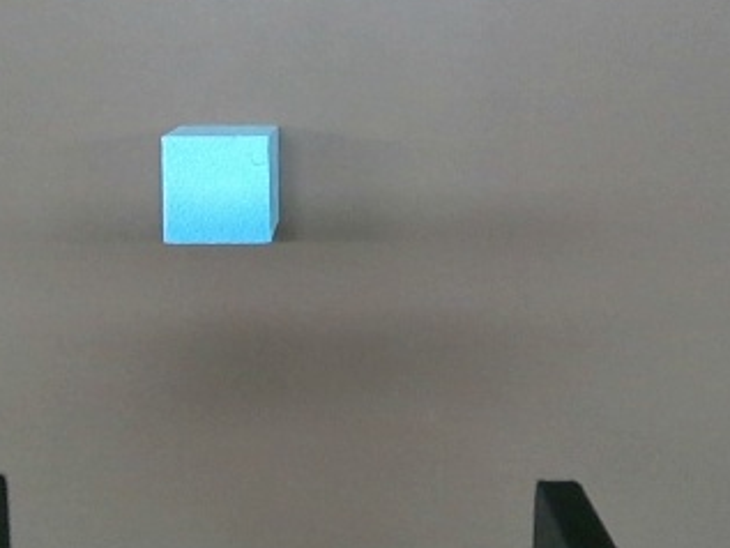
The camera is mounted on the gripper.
Prompt: Looking at the sky-blue block at (219,171), how wide is it? I need it in centimetres. Digits only.
Response: 6.3

